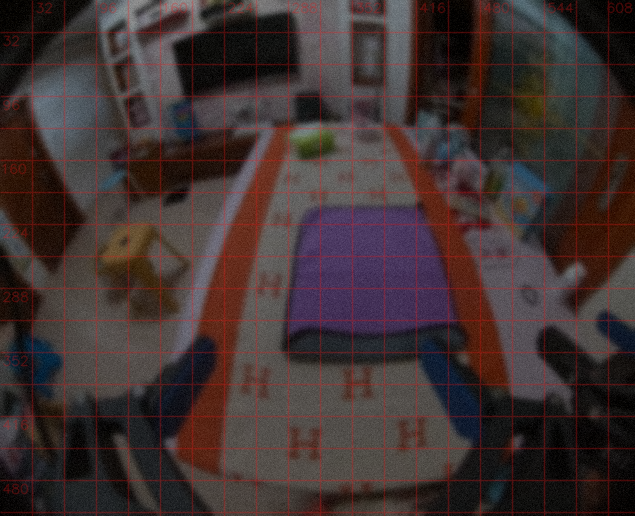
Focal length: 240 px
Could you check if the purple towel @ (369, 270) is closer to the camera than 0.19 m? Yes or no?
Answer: No
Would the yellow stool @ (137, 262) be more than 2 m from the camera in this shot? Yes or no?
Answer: No
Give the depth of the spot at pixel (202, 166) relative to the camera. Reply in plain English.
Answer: The spot at pixel (202, 166) lies at roughly 1.958 m from the camera.
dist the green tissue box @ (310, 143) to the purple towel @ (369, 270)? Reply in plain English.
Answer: The green tissue box @ (310, 143) and the purple towel @ (369, 270) are 0.480 m apart.
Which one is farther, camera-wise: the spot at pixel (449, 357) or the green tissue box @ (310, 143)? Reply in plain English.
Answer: In terms of distance to the camera, between the spot at pixel (449, 357) and the green tissue box @ (310, 143) the larger belongs to the green tissue box @ (310, 143).
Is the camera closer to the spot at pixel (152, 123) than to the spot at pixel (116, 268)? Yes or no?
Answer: No
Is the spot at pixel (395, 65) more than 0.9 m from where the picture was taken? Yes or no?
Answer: Yes
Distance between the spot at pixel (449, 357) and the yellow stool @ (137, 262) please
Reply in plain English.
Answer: distance from the spot at pixel (449, 357) to the yellow stool @ (137, 262) is roughly 1.282 m
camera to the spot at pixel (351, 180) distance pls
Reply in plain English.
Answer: The spot at pixel (351, 180) has a depth from the camera of 0.629 m.
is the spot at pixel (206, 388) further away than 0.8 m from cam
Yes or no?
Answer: No
